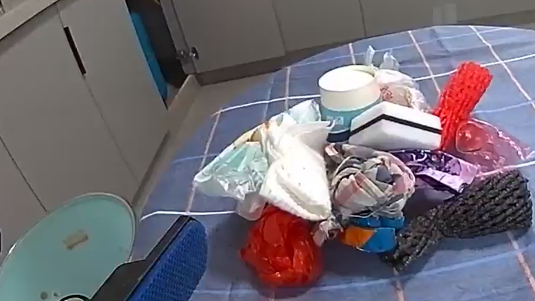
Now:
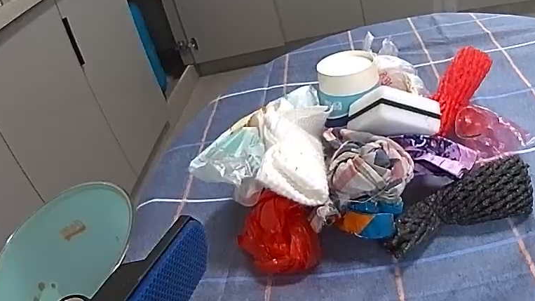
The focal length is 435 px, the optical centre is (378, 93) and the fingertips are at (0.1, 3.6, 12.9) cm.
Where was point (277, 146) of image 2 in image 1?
[280, 162]
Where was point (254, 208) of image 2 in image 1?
[258, 222]
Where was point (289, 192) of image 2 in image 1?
[292, 207]
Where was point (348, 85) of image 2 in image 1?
[350, 100]
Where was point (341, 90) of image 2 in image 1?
[342, 105]
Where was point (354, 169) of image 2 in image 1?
[355, 184]
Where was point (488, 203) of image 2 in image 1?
[488, 217]
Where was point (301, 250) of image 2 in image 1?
[303, 263]
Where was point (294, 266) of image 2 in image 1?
[297, 279]
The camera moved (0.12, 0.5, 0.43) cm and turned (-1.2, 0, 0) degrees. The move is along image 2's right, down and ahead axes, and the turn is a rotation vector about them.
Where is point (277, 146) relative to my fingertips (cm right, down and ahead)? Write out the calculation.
Same point in image 1: (280, 162)
Lens distortion: small
With the camera's turn undone = (280, 162) rotated by (1.2, 0, 0) degrees = (280, 153)
Disparity in y = 153 - 146 = 7 px, too small to triangulate
Depth ≈ 28.9 cm
Right of the camera ≈ -6.9 cm
Down from the camera ≈ 3.6 cm
From the fingertips = (right, down, depth) - fingertips = (-6.9, 3.6, 28.9) - (0.1, 3.6, 12.9) = (-7.0, 0.0, 16.0) cm
Would closing now pinch that exact spot? no
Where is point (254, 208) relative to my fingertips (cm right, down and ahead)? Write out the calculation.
Same point in image 1: (258, 222)
Lens distortion: small
With the camera's turn undone = (258, 222) rotated by (1.2, 0, 0) degrees = (259, 212)
Disparity in x = 259 - 254 = 5 px, too small to triangulate
Depth ≈ 29.0 cm
Right of the camera ≈ -8.7 cm
Down from the camera ≈ 8.1 cm
From the fingertips = (right, down, depth) - fingertips = (-8.7, 8.1, 29.0) - (0.1, 3.6, 12.9) = (-8.8, 4.5, 16.1) cm
Would closing now pinch that exact spot? no
